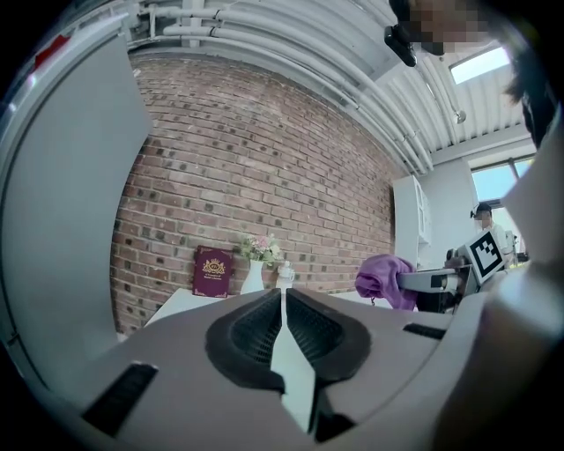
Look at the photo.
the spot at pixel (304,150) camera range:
0.847 m
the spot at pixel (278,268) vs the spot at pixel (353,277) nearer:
the spot at pixel (278,268)
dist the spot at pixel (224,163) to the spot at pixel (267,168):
0.239 m
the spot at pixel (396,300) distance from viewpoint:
0.166 m
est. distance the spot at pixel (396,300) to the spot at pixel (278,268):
0.573 m
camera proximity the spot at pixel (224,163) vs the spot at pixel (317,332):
the spot at pixel (317,332)
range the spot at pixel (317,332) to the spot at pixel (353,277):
1.100 m
